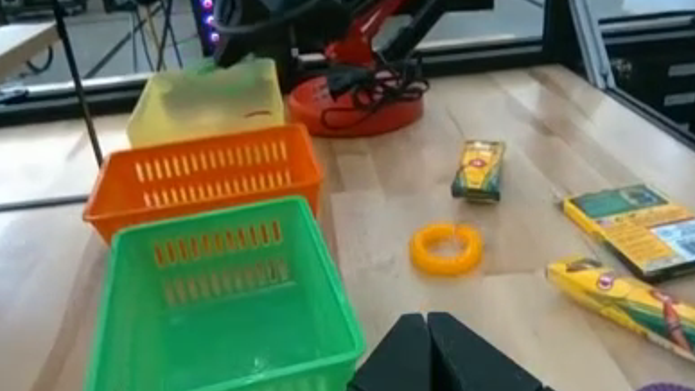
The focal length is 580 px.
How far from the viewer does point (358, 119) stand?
577 millimetres

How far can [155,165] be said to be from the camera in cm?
45.7

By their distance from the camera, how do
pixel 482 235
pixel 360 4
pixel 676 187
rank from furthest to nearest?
pixel 360 4, pixel 676 187, pixel 482 235

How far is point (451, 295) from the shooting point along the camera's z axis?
350 mm

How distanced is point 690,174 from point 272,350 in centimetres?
36.0

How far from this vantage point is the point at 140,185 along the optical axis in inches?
17.97

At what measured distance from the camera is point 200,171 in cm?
46.5

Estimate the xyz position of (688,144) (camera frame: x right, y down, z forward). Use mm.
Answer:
(302, -45, 503)

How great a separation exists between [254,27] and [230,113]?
0.604 ft

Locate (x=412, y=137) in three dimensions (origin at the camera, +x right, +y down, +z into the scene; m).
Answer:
(0.064, -0.057, 0.577)

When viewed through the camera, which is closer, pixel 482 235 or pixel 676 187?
pixel 482 235

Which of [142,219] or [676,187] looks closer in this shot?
[142,219]

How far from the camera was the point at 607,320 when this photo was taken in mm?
315

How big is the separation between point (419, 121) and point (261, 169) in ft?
0.681

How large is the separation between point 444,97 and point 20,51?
0.426 metres

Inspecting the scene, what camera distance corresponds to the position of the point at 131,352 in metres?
0.288

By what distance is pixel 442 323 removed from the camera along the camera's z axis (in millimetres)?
98
